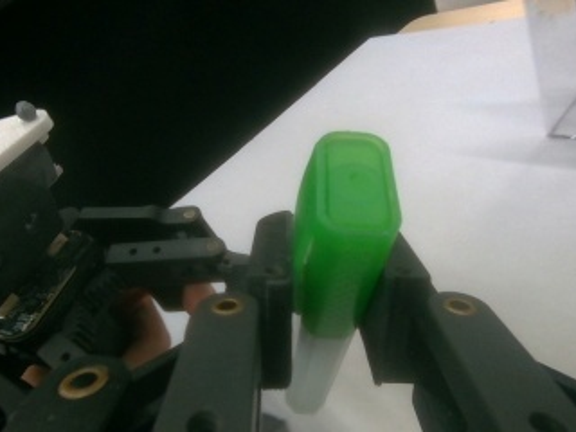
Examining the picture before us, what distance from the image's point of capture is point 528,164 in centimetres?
25.7

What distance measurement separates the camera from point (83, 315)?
0.506 feet

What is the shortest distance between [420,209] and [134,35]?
85.4cm

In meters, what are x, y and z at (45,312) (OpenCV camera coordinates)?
(-0.089, 0.035, 0.141)

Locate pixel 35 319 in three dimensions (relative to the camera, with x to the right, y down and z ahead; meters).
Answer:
(-0.091, 0.037, 0.139)

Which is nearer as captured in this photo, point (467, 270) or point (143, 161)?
point (467, 270)

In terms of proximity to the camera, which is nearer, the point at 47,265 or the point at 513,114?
the point at 47,265

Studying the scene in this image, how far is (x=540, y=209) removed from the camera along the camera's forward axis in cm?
22.8

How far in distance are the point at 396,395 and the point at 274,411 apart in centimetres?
7.0

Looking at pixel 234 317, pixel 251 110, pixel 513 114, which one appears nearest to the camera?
pixel 234 317

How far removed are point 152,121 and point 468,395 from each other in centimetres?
99.9

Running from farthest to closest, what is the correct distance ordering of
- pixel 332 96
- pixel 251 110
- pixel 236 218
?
pixel 251 110
pixel 332 96
pixel 236 218

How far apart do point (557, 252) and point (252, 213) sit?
25.3cm

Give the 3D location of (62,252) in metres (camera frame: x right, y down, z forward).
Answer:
(-0.093, 0.015, 0.159)

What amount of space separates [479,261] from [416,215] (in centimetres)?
6.1

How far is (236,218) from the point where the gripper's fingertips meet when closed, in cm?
28.7

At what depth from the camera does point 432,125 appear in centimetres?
34.5

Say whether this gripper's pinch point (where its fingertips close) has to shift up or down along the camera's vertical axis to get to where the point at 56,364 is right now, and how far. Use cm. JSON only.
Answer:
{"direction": "down", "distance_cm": 4.3}

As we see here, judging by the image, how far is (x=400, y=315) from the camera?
79 mm

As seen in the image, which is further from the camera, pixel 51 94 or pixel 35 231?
pixel 51 94

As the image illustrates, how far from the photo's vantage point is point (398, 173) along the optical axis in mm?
318

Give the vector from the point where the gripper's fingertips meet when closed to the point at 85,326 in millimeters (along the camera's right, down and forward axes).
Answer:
(-89, 35, 42)

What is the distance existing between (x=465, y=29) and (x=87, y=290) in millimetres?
478

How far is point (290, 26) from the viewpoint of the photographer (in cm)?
107.2

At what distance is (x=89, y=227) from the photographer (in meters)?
0.172

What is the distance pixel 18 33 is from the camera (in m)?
0.830

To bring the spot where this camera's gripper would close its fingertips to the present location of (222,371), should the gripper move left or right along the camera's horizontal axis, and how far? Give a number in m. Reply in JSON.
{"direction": "left", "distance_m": 0.018}
